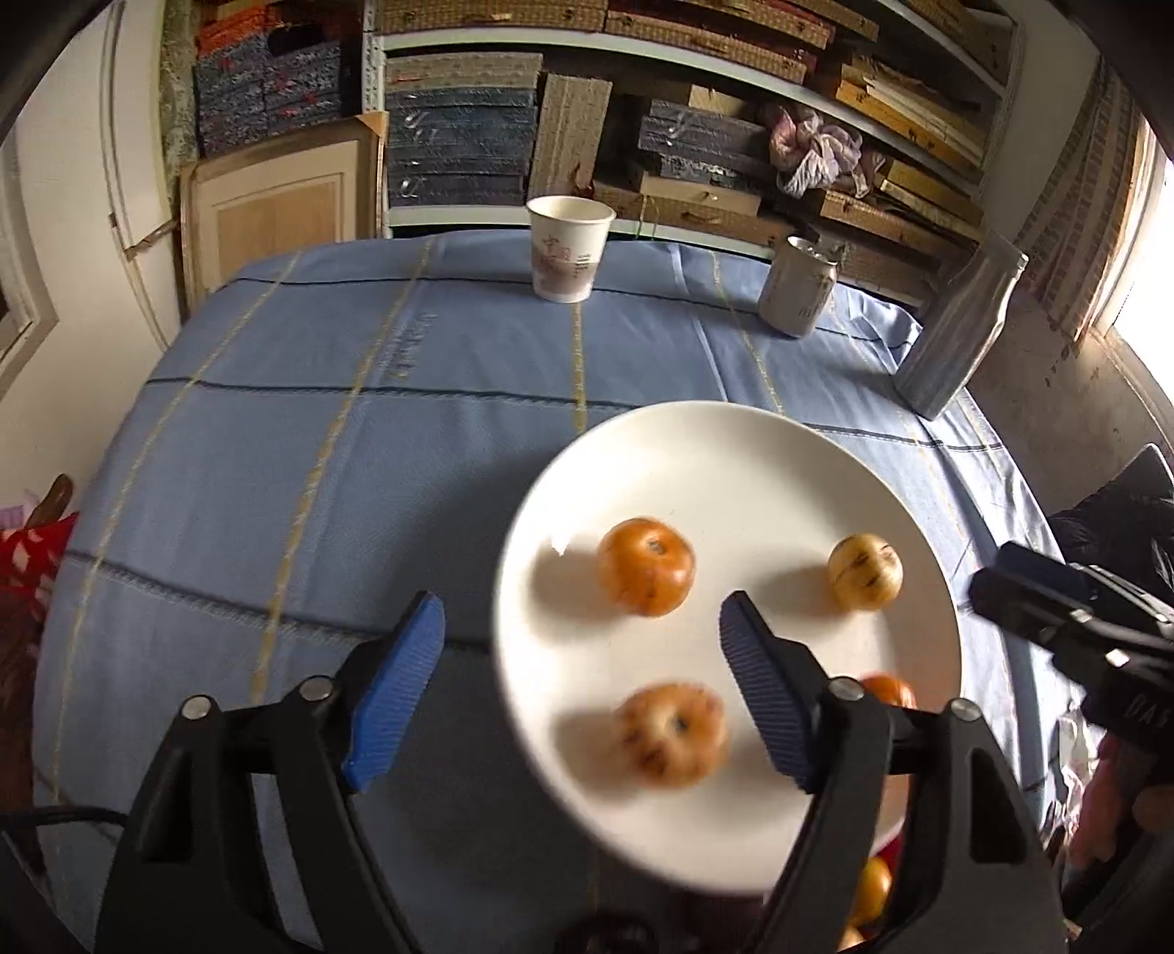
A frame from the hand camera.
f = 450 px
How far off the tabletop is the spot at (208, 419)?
0.0 cm.

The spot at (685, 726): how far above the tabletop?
4.2 cm.

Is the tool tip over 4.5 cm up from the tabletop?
Yep.

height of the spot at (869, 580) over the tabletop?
4.2 cm.

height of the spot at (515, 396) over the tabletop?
0.0 cm.

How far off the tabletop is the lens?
20.1 cm.

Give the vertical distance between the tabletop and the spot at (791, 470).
1.8 cm.

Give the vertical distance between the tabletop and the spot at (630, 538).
4.5 cm.

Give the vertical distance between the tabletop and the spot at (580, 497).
2.7 cm.

